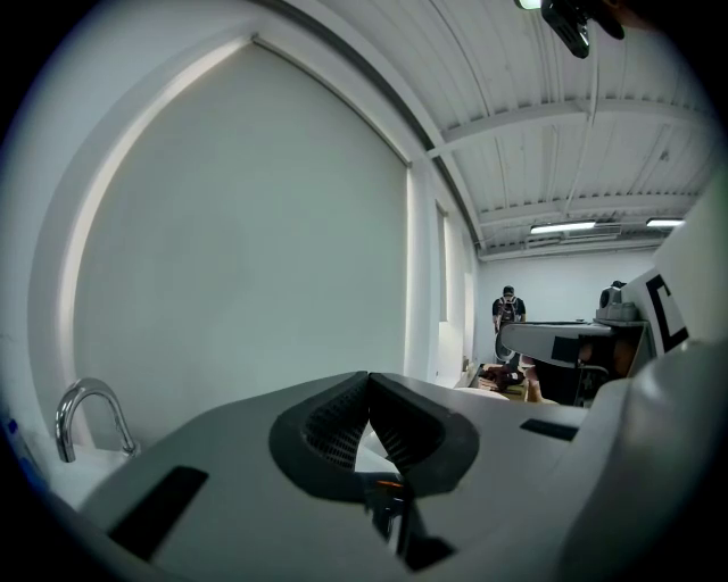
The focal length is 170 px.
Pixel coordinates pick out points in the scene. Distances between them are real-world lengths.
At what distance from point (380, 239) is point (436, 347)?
85.1 centimetres

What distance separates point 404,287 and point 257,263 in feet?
3.046

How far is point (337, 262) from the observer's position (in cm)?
70.3

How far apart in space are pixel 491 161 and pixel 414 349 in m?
2.112

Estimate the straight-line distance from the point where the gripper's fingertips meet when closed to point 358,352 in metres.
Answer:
0.728

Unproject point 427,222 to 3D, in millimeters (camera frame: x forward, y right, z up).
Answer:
(1190, 464, 503)

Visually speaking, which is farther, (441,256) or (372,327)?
(441,256)

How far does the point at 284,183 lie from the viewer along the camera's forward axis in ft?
1.688

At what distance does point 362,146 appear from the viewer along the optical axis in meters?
0.847

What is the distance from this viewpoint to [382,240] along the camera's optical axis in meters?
0.975

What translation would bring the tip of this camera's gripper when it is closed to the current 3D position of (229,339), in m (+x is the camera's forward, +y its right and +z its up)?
(0.278, -0.377, -0.083)

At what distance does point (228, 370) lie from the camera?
37.5 centimetres

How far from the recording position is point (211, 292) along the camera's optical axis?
14.09 inches

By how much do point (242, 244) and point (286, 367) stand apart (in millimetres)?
408

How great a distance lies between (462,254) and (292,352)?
2.112 m

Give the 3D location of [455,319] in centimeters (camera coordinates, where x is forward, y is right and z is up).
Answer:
(183.5, 104.8, -35.2)

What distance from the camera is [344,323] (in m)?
0.726

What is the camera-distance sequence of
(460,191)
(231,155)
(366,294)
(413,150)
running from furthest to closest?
(460,191)
(413,150)
(366,294)
(231,155)

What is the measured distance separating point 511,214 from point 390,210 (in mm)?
2427

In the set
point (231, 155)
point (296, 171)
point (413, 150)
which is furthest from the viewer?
point (413, 150)

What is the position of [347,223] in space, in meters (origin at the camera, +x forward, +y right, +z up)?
(0.753, -0.079, 0.303)

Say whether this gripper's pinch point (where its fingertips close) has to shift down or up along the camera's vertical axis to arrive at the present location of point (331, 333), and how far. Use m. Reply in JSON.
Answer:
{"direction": "down", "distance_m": 0.124}

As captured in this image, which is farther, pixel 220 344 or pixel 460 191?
pixel 460 191

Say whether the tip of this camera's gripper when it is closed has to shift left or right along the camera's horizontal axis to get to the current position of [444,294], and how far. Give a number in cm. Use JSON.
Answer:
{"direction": "right", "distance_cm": 89.4}

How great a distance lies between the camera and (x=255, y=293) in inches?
17.83

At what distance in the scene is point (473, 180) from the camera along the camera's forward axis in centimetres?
169.7
